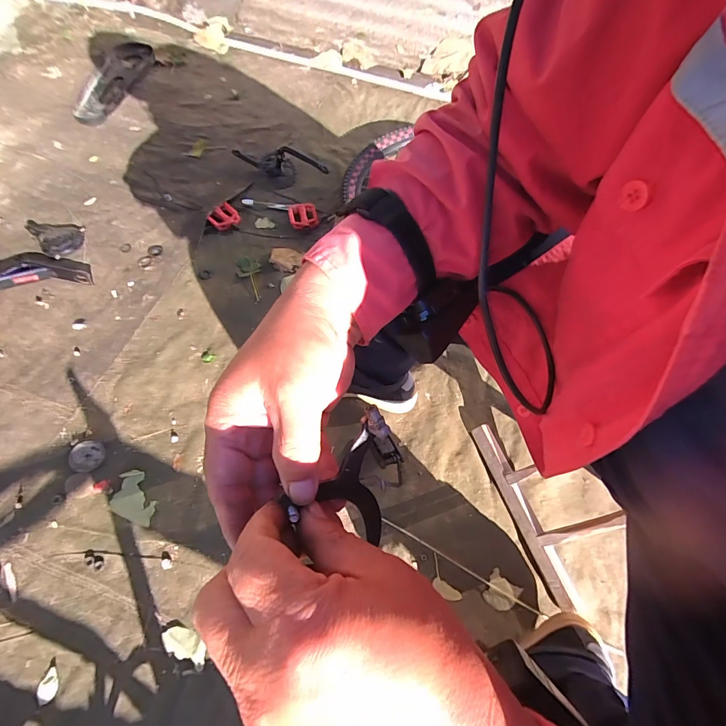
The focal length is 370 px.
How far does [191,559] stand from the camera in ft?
2.031

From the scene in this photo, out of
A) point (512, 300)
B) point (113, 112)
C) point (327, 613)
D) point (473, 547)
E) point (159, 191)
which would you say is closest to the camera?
point (327, 613)

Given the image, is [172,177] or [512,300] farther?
[172,177]

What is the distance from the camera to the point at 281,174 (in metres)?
1.068

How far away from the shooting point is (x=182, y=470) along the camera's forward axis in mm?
684

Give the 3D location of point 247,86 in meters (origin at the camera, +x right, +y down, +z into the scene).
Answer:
(-0.403, -0.964, 1.286)

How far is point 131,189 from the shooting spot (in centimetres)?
102.9

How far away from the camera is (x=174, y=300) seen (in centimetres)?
86.1

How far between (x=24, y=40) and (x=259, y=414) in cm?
201.4

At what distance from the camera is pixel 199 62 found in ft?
4.401

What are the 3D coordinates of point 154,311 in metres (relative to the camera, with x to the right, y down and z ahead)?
(-0.476, -0.117, 0.844)

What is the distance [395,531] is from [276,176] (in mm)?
980

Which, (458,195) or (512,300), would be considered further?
(512,300)

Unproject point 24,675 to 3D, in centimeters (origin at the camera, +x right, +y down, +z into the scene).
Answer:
(-49.1, 45.3, 53.5)

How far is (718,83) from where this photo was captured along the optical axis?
138 millimetres

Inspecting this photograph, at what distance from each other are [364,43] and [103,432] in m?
1.462

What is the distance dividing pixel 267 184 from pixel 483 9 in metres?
0.925

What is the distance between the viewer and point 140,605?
1.931ft

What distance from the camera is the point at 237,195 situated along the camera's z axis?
103.1 cm

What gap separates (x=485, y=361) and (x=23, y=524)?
792 millimetres

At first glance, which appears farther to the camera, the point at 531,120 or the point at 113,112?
the point at 113,112

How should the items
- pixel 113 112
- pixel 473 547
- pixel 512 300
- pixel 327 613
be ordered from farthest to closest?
pixel 113 112
pixel 473 547
pixel 512 300
pixel 327 613

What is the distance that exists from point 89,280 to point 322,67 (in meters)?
1.091
